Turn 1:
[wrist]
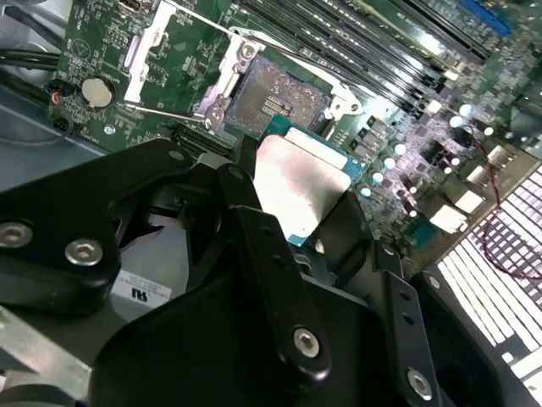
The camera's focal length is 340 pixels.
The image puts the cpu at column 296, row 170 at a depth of 15 centimetres.
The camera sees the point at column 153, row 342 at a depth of 6 centimetres.
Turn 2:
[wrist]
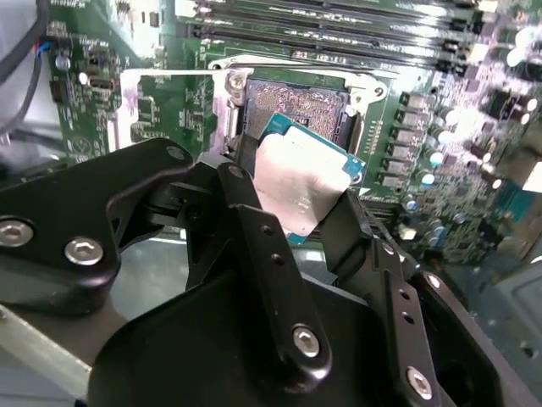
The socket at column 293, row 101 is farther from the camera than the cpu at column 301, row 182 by 4 centimetres.
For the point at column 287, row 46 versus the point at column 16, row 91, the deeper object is the point at column 16, row 91.
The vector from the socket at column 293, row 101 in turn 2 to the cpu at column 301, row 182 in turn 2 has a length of 7 centimetres.
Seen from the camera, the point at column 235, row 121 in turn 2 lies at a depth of 20 centimetres.
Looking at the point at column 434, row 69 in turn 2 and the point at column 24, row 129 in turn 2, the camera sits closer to the point at column 434, row 69 in turn 2.
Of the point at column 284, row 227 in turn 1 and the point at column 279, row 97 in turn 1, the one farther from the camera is the point at column 279, row 97 in turn 1.
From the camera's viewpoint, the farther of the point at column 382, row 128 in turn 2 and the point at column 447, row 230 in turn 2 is the point at column 447, row 230 in turn 2.
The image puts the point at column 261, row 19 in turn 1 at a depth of 21 centimetres.
